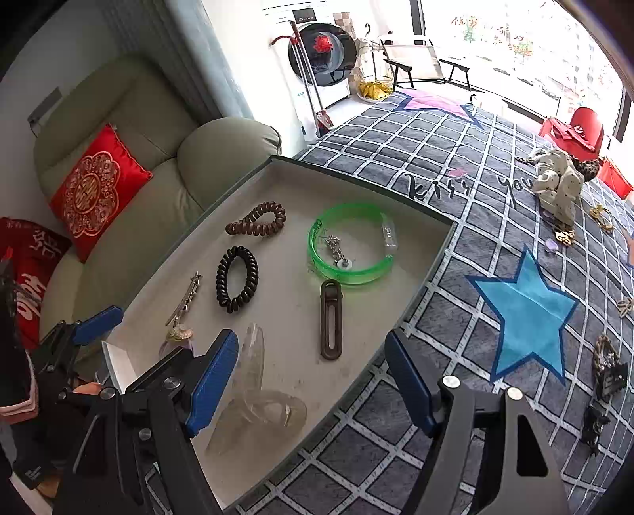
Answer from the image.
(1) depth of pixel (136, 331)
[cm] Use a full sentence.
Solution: Seen from the camera, pixel (136, 331) lies at a depth of 21 centimetres.
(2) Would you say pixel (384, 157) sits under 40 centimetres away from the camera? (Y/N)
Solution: Y
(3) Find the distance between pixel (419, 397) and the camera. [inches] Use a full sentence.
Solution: In this image, the depth of pixel (419, 397) is roughly 3 inches.
